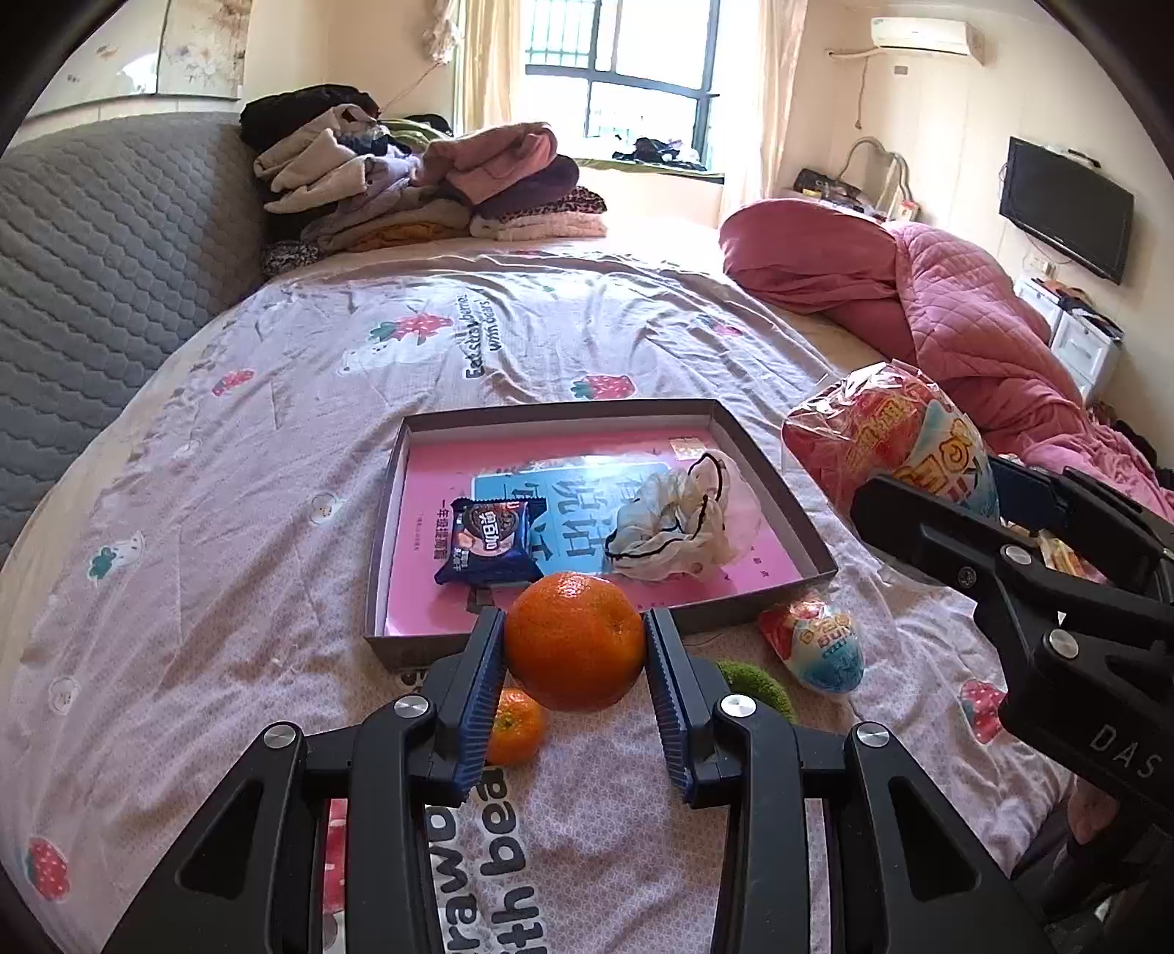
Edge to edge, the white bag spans 10.3 cm.
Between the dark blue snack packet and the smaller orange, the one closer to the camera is the smaller orange.
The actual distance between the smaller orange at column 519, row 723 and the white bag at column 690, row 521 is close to 16.2 cm.
